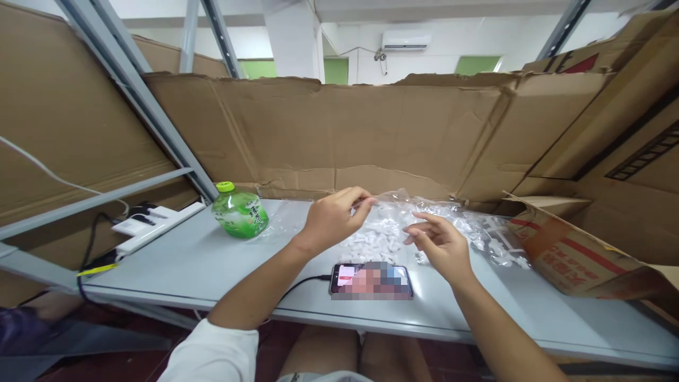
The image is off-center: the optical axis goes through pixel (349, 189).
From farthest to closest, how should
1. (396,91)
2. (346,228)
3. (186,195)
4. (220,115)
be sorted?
(186,195) → (220,115) → (396,91) → (346,228)

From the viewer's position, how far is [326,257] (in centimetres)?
38.7

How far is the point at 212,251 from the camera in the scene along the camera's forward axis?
43.8cm

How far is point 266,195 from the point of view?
25.03 inches

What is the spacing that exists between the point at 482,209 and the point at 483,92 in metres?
0.465

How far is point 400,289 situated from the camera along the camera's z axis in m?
0.318

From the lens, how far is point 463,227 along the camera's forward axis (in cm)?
44.1

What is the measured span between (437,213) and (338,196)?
14.71 inches

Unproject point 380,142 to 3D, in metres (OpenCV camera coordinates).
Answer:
(0.089, -0.177, 0.475)

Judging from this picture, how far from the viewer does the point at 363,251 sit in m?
0.384

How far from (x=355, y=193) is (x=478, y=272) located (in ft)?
1.352

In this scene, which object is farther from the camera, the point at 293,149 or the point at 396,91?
the point at 293,149

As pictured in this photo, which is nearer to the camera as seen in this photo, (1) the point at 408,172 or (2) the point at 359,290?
(2) the point at 359,290

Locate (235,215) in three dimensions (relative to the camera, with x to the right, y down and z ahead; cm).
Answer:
(-26.2, 7.8, 38.3)

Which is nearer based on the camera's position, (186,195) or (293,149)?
(293,149)

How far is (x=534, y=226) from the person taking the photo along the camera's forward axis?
0.400m

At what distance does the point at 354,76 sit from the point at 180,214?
3.577 m

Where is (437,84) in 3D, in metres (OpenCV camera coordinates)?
(0.192, -0.303, 0.367)

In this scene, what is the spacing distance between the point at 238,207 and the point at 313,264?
0.241 metres

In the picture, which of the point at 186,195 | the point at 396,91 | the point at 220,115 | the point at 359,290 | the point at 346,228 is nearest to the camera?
the point at 346,228

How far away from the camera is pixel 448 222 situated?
24.0 cm

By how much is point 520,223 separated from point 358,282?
1.493 feet

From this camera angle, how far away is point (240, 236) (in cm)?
43.8
